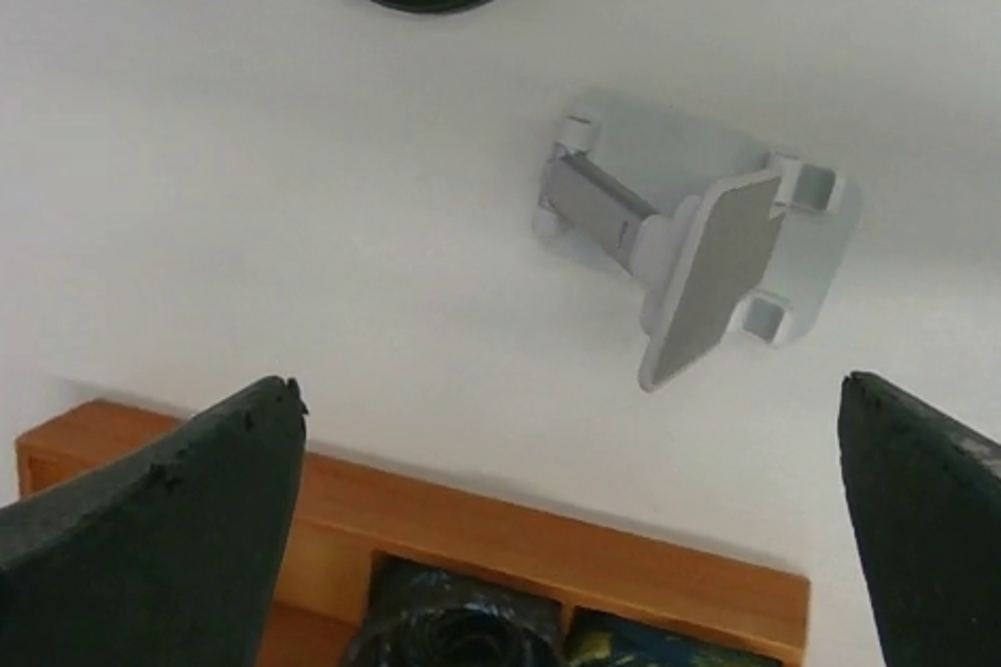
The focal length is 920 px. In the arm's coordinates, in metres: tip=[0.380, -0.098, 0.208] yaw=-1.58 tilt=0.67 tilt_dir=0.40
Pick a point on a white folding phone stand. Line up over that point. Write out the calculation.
White folding phone stand: pixel (732, 258)
Going straight down, the gripper lands at: (690, 246)
Error right in the image ≈ 0.006 m
Error up in the image ≈ -0.012 m
Image right, in the arm's axes = (cos(yaw), sin(yaw)) = (cos(-1.58), sin(-1.58)) = (-0.009, -1.000)
Image up, in the arm's axes = (-sin(yaw), cos(yaw)) = (1.000, -0.009)
Move = error right × image right + error up × image up = 0.006 × (-0.009, -1.000) + (-0.012) × (1.000, -0.009) = (-0.012, -0.006) m
Goal = tip + move = (0.380, -0.098) + (-0.012, -0.006) = (0.368, -0.104) m
Distance to move = √((-0.012)² + (-0.006)²) = 0.013 m
Lined up already (within 0.02 m)? 0.013 < 0.02, so yes
